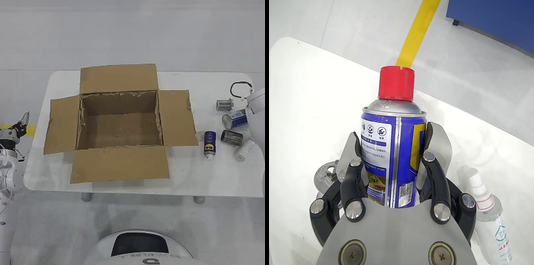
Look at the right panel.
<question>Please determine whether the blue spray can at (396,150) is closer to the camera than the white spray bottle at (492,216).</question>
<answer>yes</answer>
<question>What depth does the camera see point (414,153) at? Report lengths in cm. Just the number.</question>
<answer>10.1</answer>
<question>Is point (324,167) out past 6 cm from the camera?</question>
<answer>yes</answer>
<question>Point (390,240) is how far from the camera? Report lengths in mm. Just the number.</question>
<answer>51</answer>
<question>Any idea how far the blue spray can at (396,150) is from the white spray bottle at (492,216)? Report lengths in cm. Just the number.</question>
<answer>12.3</answer>
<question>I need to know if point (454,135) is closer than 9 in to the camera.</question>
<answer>yes</answer>
